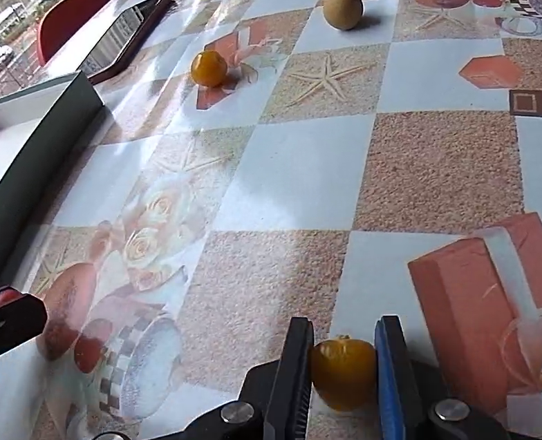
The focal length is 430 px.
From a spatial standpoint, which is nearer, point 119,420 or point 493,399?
point 493,399

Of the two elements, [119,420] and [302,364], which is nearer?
[302,364]

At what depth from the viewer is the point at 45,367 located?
6.95 inches

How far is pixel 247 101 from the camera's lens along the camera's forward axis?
23.7cm

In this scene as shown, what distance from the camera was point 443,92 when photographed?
7.22 inches

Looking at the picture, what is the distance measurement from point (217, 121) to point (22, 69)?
369.6cm

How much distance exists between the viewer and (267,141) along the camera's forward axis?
0.208m

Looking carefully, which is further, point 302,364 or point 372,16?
point 372,16

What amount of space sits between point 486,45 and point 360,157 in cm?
10.4

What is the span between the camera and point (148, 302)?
0.175 m

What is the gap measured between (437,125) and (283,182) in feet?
0.238

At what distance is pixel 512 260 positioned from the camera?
4.92 inches

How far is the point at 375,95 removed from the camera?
0.649 ft

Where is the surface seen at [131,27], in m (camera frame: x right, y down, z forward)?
(-0.153, -0.198, 0.397)

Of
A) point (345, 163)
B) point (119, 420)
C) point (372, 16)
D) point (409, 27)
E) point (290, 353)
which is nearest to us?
point (290, 353)

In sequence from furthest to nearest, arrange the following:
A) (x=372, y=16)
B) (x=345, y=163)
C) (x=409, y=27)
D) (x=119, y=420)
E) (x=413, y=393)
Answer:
(x=372, y=16) > (x=409, y=27) > (x=345, y=163) > (x=119, y=420) > (x=413, y=393)

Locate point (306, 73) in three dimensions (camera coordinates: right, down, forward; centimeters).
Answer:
(1.9, -8.4, 23.3)

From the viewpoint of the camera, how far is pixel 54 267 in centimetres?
21.7

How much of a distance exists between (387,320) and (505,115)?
114mm

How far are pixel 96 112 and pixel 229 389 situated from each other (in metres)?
0.259

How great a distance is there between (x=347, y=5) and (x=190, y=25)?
0.573 ft

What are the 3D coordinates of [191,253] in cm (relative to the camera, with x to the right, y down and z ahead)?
(-3.5, 1.4, 18.2)

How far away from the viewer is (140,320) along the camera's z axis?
0.560 feet
